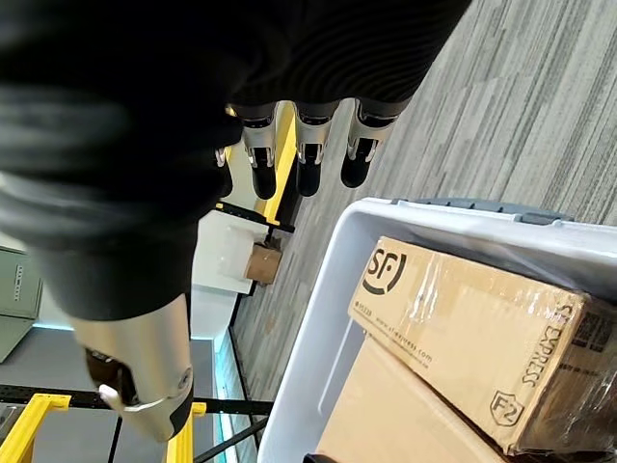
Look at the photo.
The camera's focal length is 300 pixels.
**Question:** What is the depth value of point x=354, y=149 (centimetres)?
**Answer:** around 14.9 cm

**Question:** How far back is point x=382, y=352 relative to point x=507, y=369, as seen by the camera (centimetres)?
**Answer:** around 11.1 cm

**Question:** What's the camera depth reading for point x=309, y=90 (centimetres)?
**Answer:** around 8.0 cm

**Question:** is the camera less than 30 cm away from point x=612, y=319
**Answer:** yes

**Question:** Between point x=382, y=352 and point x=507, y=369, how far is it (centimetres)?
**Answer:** around 12.4 cm

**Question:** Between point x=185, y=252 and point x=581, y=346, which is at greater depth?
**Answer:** point x=581, y=346

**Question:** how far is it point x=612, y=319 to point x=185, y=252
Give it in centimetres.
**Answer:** around 23.8 cm

